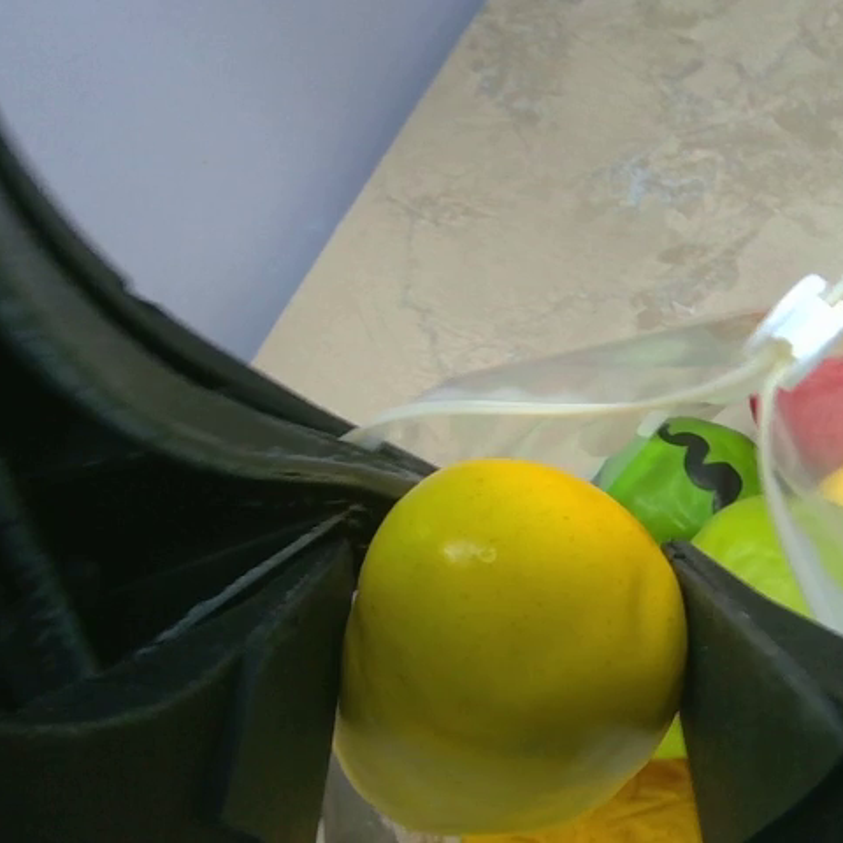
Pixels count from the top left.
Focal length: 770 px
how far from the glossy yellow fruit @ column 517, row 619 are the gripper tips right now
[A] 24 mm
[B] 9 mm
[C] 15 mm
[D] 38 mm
D
